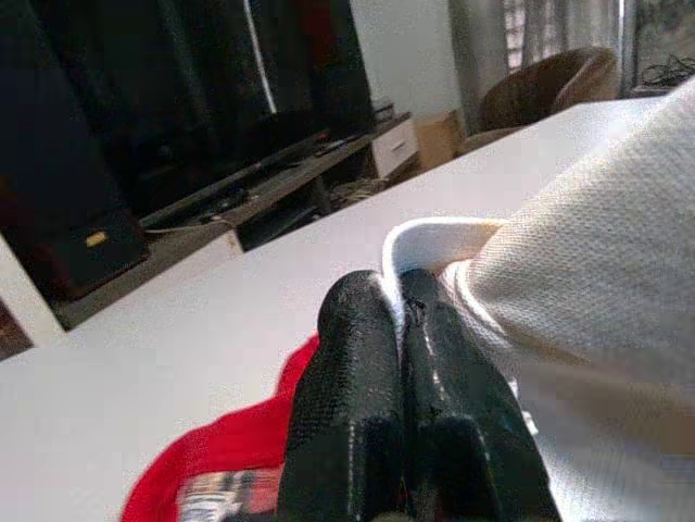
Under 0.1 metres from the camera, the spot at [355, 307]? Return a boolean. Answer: true
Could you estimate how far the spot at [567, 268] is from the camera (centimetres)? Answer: 7.0 centimetres
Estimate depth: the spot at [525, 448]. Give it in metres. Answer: 0.061 metres
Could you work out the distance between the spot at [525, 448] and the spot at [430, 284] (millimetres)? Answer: 30 millimetres
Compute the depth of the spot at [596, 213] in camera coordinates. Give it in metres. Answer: 0.068 metres
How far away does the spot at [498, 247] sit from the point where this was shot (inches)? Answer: 3.2 inches
